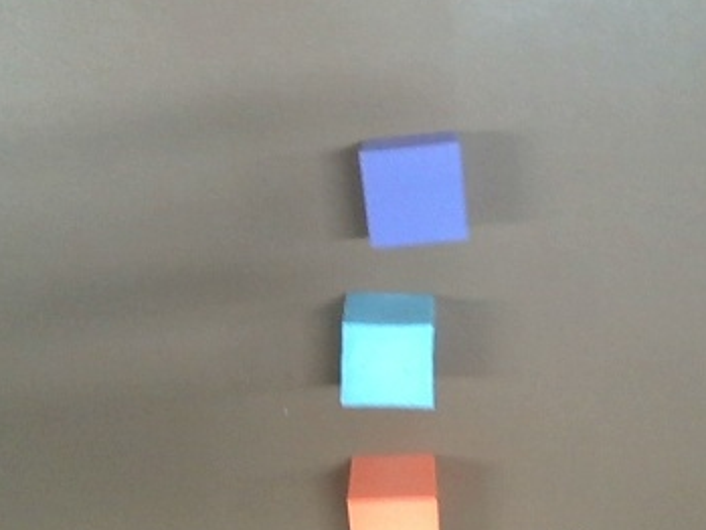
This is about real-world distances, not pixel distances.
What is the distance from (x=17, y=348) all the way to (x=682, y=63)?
1.674 ft

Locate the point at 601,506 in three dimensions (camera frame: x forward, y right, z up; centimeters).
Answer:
(59.3, 19.1, -18.5)

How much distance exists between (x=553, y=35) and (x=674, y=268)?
179mm

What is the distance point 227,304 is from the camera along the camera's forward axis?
0.568 meters

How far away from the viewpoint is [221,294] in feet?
1.855

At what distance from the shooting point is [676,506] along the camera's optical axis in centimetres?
58.7

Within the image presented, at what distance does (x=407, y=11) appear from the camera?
49.6 cm

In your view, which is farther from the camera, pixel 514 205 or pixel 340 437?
pixel 340 437

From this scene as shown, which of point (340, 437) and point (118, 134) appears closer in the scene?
point (118, 134)

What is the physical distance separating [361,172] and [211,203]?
10.6cm

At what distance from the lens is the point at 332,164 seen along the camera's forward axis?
53.0cm

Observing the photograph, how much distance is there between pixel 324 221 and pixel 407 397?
133 millimetres

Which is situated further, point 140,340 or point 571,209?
point 140,340

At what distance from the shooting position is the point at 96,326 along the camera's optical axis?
1.907 feet

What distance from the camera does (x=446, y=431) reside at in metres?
0.585

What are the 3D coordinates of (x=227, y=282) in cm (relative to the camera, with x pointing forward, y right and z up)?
(56.2, -8.9, -1.2)

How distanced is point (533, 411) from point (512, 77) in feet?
0.792

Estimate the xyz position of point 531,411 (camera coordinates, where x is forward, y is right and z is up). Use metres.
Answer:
(0.574, 0.131, -0.108)

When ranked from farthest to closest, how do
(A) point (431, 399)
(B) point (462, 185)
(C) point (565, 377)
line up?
(C) point (565, 377), (A) point (431, 399), (B) point (462, 185)

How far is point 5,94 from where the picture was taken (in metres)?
0.534

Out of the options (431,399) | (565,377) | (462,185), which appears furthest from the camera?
(565,377)

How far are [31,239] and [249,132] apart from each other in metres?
0.180

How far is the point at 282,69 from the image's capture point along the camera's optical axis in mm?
514
